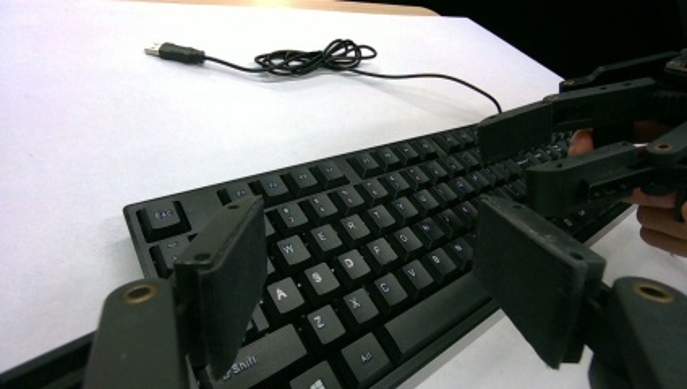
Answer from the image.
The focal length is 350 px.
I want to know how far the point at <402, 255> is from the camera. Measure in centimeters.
about 18.9 cm

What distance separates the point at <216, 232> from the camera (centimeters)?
about 8.2 cm

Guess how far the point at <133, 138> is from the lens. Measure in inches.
about 8.7 in

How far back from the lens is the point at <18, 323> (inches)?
about 5.4 in

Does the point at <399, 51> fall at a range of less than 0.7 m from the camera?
yep

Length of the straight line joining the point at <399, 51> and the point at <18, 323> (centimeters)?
about 42.8 cm

